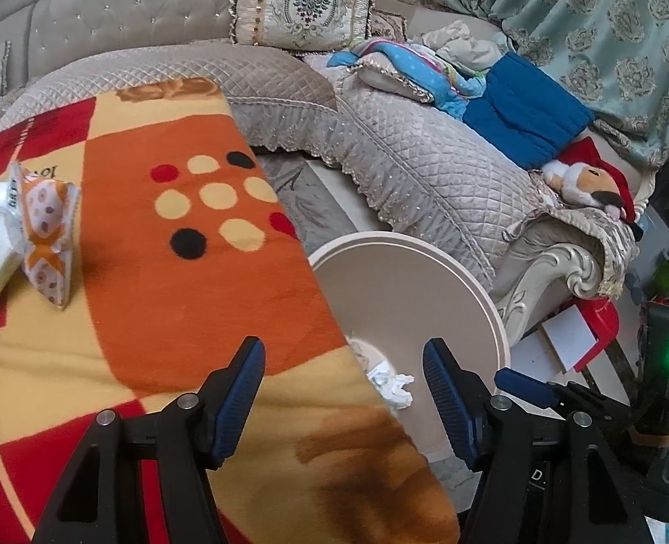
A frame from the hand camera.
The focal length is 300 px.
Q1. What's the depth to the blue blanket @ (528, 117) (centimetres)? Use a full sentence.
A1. From the viewpoint of this photo, the blue blanket @ (528, 117) is 79.0 cm away.

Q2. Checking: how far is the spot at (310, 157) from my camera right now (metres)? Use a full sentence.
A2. Seen from the camera, the spot at (310, 157) lies at a depth of 1.211 m.

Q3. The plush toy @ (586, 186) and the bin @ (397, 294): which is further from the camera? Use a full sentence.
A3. Of the plush toy @ (586, 186) and the bin @ (397, 294), the camera is farther from the plush toy.

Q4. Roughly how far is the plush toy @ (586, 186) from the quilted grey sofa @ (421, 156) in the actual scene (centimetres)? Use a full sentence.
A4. The distance separating the plush toy @ (586, 186) and the quilted grey sofa @ (421, 156) is roughly 55.2 cm.

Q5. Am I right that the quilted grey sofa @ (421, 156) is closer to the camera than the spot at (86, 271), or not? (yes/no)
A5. No.

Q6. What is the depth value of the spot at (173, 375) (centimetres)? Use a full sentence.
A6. The distance from the camera to the spot at (173, 375) is 14.4 cm.

